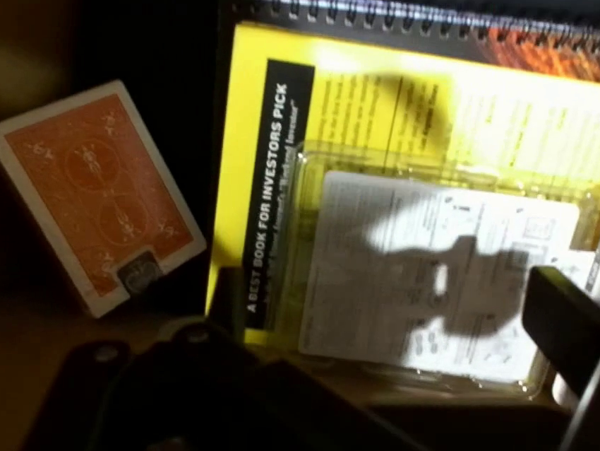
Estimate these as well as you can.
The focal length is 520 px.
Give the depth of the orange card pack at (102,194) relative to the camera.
About 25.1 cm.
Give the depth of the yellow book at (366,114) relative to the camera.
About 22.6 cm.
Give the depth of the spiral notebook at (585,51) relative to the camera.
About 22.8 cm.
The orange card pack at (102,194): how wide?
roughly 6.8 cm
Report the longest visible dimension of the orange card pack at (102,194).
Best guess, 9.7 cm.
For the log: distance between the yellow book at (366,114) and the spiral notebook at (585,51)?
Estimated: 10.1 cm.
